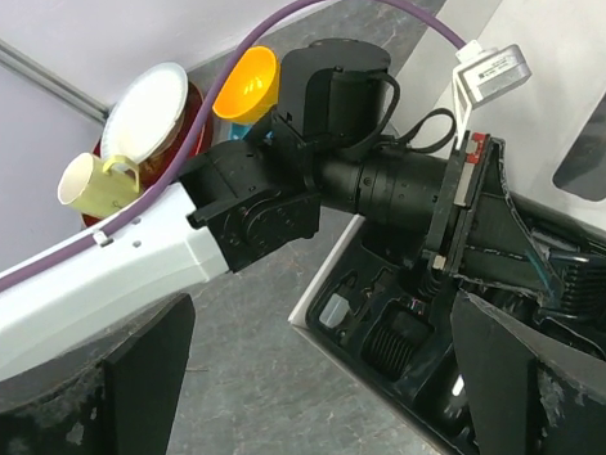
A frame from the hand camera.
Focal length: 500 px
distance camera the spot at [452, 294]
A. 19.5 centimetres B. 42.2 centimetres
B.
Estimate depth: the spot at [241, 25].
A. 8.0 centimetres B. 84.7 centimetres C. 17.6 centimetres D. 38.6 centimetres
B.
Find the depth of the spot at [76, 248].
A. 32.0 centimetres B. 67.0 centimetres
A.
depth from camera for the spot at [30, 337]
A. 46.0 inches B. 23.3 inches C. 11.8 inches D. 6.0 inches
C.
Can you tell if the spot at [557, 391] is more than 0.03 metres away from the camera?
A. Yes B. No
A.
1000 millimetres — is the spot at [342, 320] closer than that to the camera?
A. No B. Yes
B.
